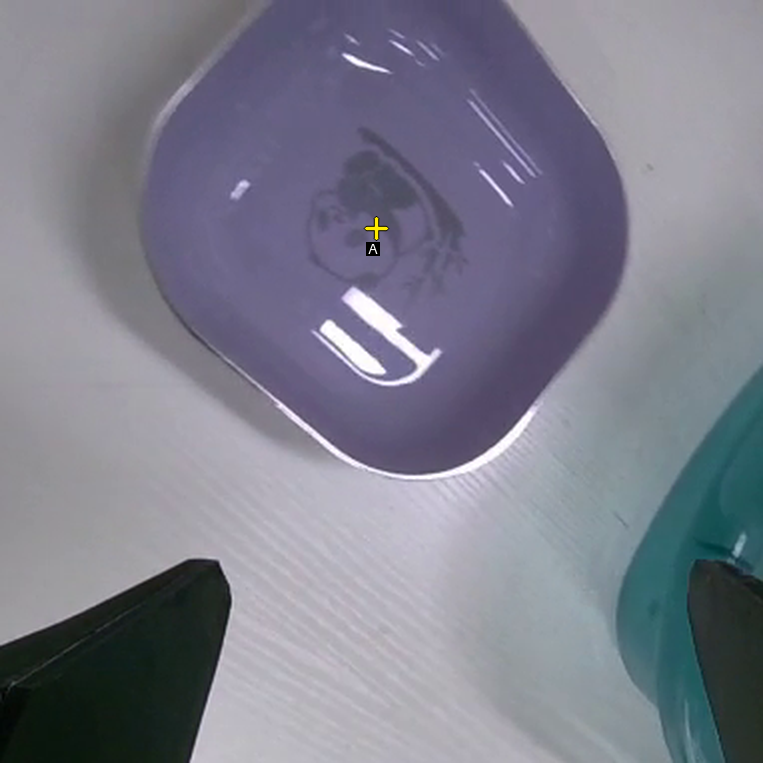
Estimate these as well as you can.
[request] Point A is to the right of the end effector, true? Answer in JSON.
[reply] {"result": false}
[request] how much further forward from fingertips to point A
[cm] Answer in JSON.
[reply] {"result_cm": 16.0}
